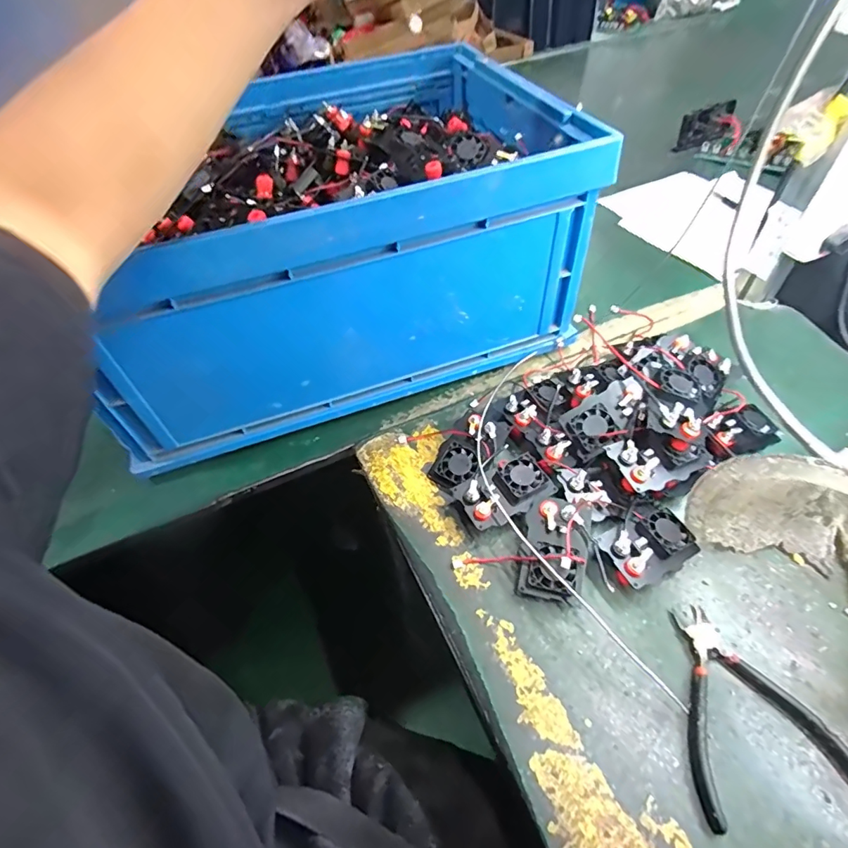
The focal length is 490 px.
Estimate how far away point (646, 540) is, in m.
0.435
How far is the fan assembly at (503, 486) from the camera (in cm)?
48.7
